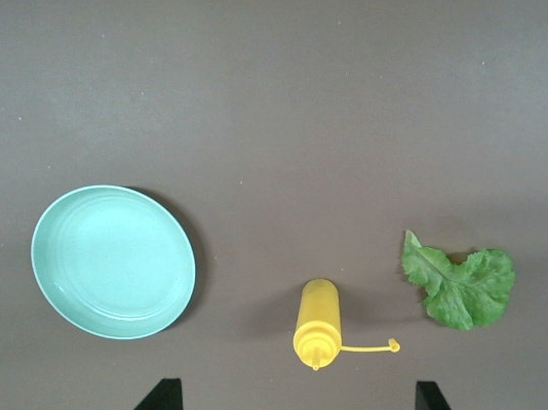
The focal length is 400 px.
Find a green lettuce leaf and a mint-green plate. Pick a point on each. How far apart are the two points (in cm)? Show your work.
Green lettuce leaf: at (466, 292), depth ~ 51.6 cm
Mint-green plate: at (115, 269), depth ~ 50.5 cm
Gap in the image plane ~ 45.3 cm
Depth gap = 51.6 - 50.5 = 1.1 cm
Total distance = sqrt(gap in the image plane**2 + depth gap**2) = sqrt(45.3**2 + 1.1**2) = 45.3 cm
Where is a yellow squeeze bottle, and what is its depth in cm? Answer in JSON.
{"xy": [318, 333], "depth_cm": 38.0}
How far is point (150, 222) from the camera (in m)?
0.489
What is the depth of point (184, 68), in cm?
45.2
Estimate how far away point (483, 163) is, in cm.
48.4
